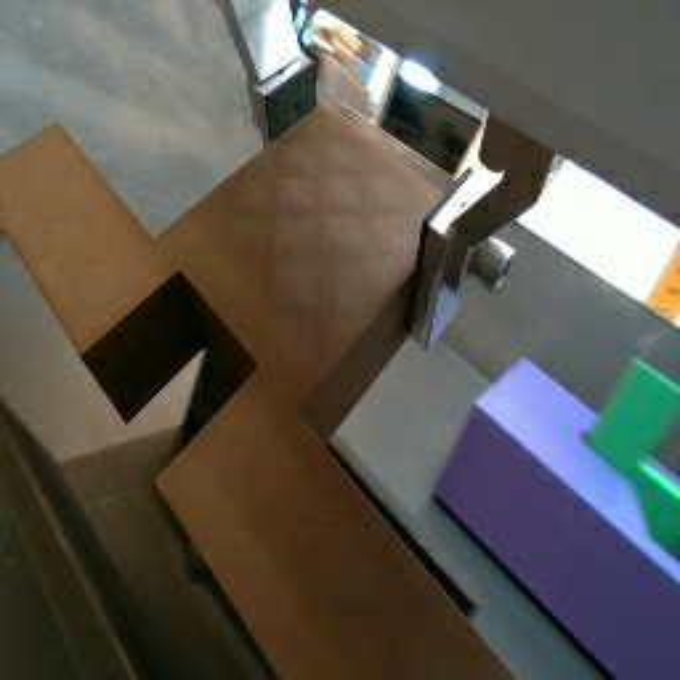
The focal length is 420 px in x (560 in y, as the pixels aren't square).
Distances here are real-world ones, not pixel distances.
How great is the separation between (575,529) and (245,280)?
20.1 cm

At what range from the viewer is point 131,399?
11.5 centimetres

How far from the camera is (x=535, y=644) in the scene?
0.203m

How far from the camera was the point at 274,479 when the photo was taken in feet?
0.273

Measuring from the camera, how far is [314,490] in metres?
0.082

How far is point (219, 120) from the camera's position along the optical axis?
0.384m

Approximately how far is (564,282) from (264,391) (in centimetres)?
49.4

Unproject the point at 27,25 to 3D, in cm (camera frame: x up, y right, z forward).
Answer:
(14.5, -18.8, 25.4)

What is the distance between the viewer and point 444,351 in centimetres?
53.0

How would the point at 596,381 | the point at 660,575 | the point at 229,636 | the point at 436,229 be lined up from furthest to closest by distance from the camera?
the point at 596,381 > the point at 660,575 > the point at 229,636 > the point at 436,229

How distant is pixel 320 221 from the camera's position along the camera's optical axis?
4.56 inches

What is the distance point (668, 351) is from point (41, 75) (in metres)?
0.592

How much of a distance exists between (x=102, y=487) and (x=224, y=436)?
7.8 cm

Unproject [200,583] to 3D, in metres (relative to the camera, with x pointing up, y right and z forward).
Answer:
(-0.058, -0.042, 0.131)

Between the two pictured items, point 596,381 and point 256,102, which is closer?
point 256,102

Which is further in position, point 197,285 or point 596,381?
point 596,381

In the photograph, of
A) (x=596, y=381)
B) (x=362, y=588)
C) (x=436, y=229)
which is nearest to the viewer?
(x=362, y=588)

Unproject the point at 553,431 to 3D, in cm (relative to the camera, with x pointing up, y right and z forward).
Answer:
(-4.7, 14.9, 27.8)

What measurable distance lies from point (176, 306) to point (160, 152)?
0.245 m

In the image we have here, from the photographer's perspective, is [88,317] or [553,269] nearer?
[88,317]

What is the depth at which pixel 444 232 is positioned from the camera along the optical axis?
0.097 meters

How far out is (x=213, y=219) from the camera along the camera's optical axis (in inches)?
4.54
